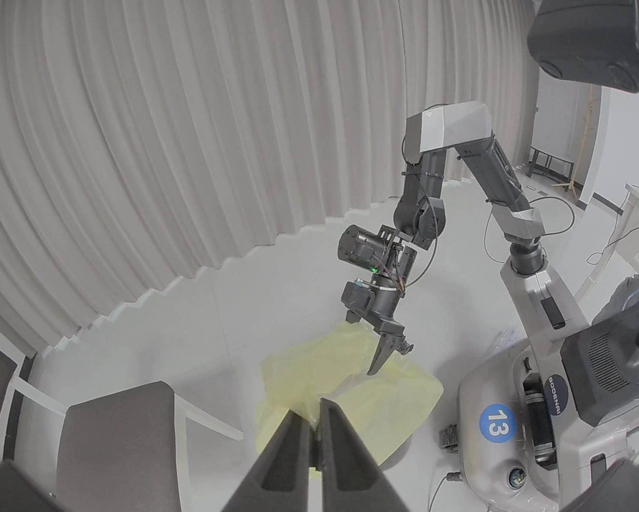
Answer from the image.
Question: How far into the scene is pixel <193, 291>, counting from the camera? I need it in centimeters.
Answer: 123.5 cm.

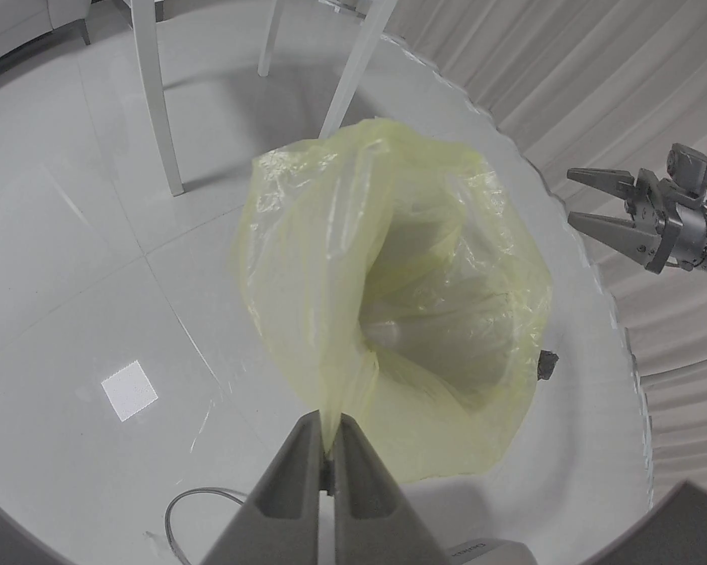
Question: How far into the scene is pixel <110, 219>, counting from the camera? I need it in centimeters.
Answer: 34.1 cm.

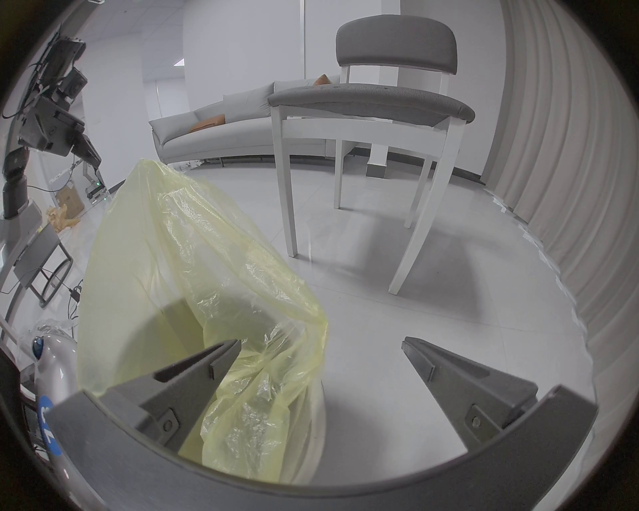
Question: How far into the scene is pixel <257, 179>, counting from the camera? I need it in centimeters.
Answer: 114.2 cm.

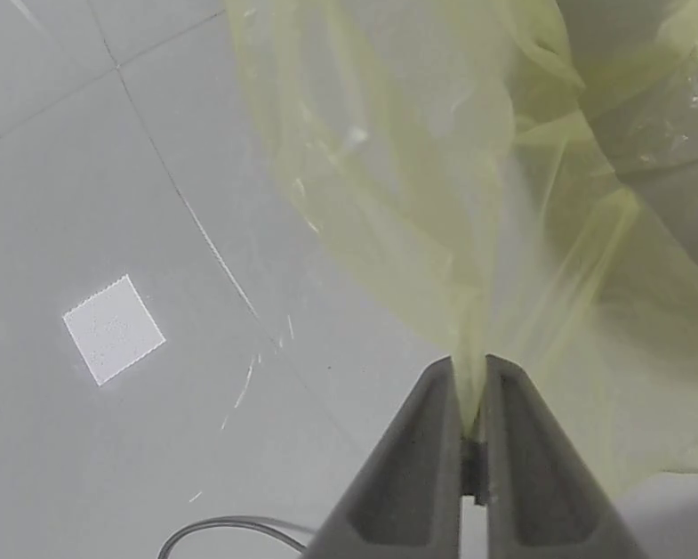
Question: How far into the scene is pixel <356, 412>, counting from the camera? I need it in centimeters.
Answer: 38.7 cm.

